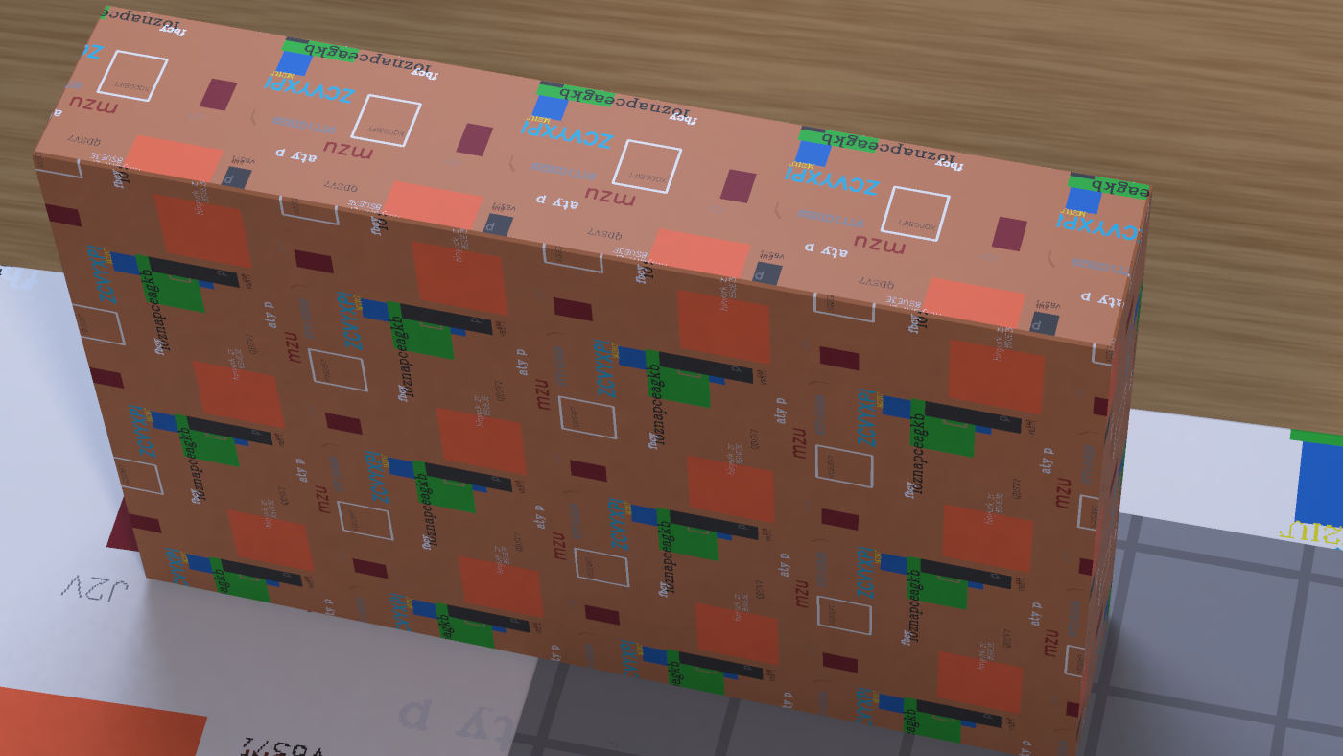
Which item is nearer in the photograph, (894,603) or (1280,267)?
(894,603)

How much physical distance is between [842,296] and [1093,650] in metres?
0.182

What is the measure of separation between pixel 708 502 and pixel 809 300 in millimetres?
101

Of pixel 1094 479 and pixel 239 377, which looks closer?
pixel 1094 479

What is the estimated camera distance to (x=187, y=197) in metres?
0.941

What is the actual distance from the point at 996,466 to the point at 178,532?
0.878 feet

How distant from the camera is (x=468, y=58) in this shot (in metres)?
2.162

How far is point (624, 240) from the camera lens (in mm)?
918

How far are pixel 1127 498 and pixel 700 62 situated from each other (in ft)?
3.536

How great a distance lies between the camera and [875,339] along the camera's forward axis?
912mm

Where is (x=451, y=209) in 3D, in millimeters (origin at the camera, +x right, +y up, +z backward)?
(-57, 43, -927)

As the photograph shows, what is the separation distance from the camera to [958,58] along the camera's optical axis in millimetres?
2146

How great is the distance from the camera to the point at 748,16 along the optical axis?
7.131 feet

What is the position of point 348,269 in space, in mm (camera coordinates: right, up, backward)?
(-85, 29, -948)

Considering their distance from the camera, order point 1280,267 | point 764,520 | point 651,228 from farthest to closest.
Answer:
point 1280,267 → point 764,520 → point 651,228

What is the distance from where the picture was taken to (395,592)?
3.504ft

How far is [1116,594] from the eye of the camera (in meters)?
1.083

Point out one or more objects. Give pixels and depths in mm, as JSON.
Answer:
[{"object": "box", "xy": [605, 374], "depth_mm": 955}]
